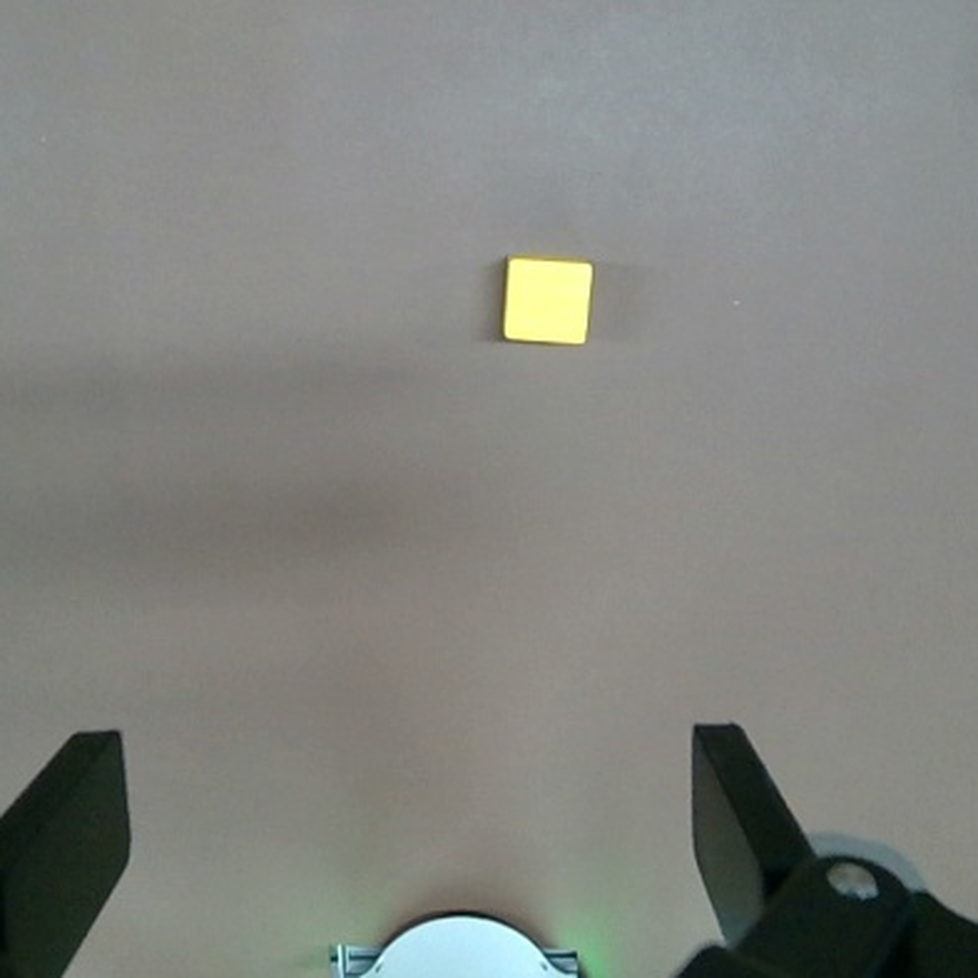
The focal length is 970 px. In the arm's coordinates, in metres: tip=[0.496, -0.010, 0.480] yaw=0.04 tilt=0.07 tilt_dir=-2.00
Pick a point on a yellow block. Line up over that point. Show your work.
Yellow block: pixel (548, 289)
Where the gripper would land: (474, 351)
Error right in the image ≈ 0.047 m
Error up in the image ≈ 0.043 m
Image right, in the arm's axes = (cos(yaw), sin(yaw)) = (cos(0.04), sin(0.04)) = (0.999, 0.040)
Image up, in the arm's axes = (-sin(yaw), cos(yaw)) = (-0.040, 0.999)
Move = error right · image right + error up · image up = 0.047 · (0.999, 0.040) + 0.043 · (-0.040, 0.999) = (0.045, 0.045) m
New position = tip + move = (0.496, -0.010) + (0.045, 0.045) = (0.541, 0.035) m
Length of the move = √(0.045² + 0.045²) = 0.064 m
Lined up before the move (within 0.02 m)? 0.064 ≥ 0.02, so no
